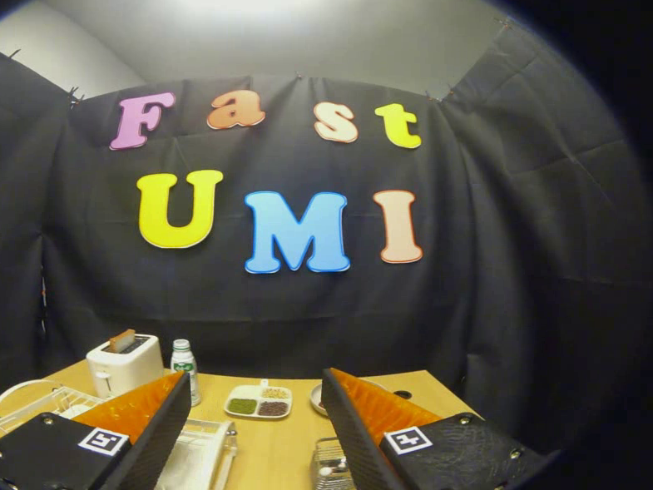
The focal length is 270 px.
Q1. Given the white toaster at (125, 363) and the small bottle at (184, 365), return the one farther from the camera. Answer in JSON.
A1. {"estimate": "small bottle"}

Q2. Which is farther out, pixel (394, 192) or pixel (328, 366)? Answer in JSON.
A2. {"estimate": "pixel (394, 192)"}

Q3. Taking depth into account, what's the distance between the small bottle at (184, 365) and pixel (394, 192) in cm? Roughly is fine. Answer in JSON.
A3. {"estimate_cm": 96}

Q4. Estimate the distance between the camera and pixel (177, 262). Report lengths in cm. Roughly is fine. Answer in JSON.
A4. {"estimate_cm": 80}

Q5. camera to pixel (346, 326) distance pls
Report lengths in cm. Roughly is fine. Answer in JSON.
A5. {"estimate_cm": 89}

